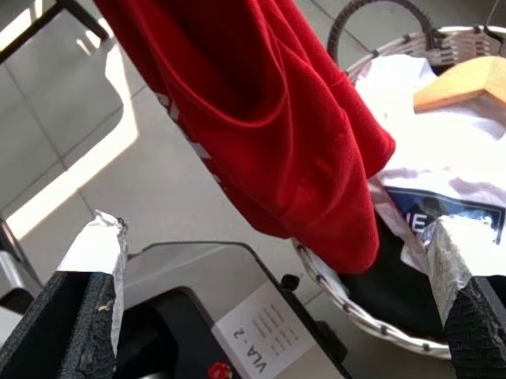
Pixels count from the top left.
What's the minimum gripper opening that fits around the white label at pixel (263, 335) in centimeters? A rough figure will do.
10 cm
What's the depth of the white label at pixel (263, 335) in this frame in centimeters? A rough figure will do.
72 cm
